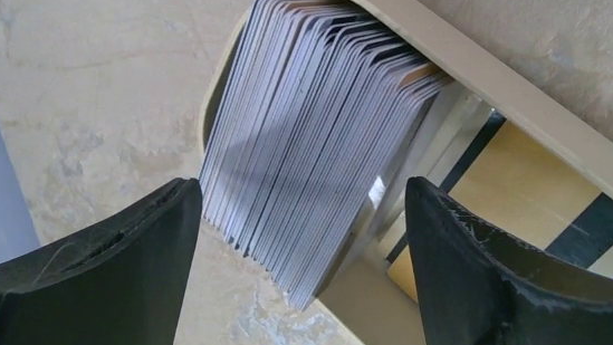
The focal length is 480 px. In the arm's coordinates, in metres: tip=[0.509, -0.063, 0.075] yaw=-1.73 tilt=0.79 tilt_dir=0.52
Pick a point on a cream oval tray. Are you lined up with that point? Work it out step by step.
Cream oval tray: at (561, 134)
Spot straight below the gripper: (301, 188)
Error right in the image ≈ 0.068 m
Error up in the image ≈ 0.023 m
Image right, in the arm's axes = (cos(yaw), sin(yaw)) = (cos(-1.73), sin(-1.73)) = (-0.159, -0.987)
Image up, in the arm's axes = (-sin(yaw), cos(yaw)) = (0.987, -0.159)
Move = error right × image right + error up × image up = 0.068 × (-0.159, -0.987) + 0.023 × (0.987, -0.159) = (0.012, -0.071) m
Goal = tip + move = (0.509, -0.063) + (0.012, -0.071) = (0.521, -0.134) m
Length of the move = √(0.012² + (-0.071)²) = 0.072 m
Lined up (within 0.02 m)? 0.072 ≥ 0.02, so no
